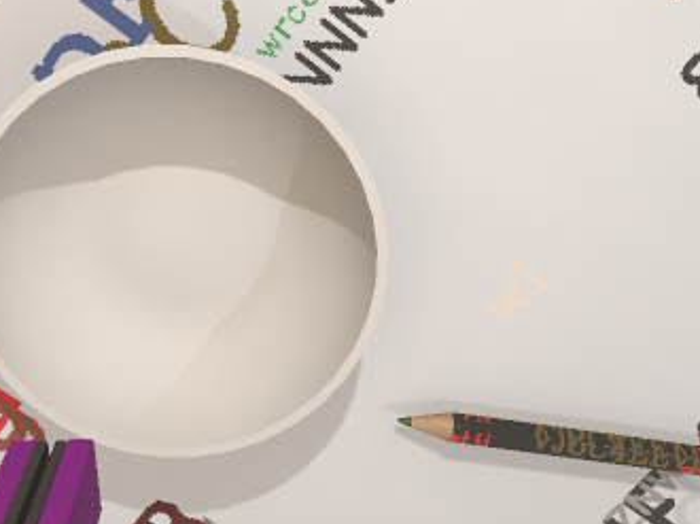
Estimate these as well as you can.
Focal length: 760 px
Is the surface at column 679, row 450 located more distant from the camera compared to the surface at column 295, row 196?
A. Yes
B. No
A.

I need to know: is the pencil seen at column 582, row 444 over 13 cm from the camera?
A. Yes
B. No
A.

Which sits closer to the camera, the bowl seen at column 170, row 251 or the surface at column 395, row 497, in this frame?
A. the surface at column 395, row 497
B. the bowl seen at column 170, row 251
B.

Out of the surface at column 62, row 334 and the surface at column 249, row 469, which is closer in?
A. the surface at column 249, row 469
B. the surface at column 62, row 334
B.

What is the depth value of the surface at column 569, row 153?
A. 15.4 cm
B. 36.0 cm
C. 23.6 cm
C.

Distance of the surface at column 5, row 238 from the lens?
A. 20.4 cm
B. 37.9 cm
A.

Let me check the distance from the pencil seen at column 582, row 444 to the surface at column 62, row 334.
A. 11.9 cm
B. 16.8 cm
B.

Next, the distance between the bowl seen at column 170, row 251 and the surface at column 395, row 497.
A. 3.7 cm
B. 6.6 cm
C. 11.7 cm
C.

